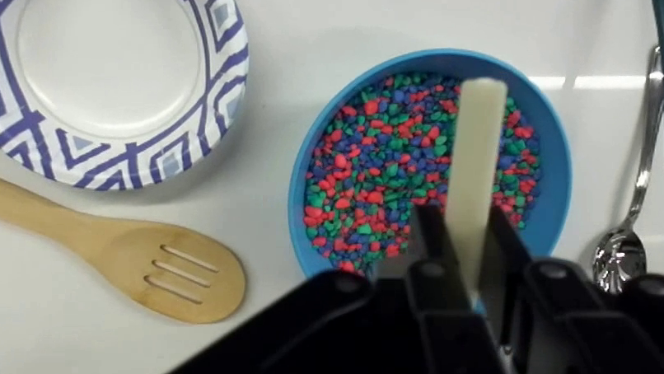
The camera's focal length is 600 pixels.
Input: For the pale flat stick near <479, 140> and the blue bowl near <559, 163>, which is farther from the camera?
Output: blue bowl
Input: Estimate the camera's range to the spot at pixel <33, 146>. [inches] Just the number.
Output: 13.0
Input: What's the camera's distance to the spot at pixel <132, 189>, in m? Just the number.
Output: 0.379
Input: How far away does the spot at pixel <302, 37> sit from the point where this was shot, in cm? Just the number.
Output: 37.6
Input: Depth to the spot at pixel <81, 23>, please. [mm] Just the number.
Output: 346
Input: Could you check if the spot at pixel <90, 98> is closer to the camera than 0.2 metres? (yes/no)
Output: no
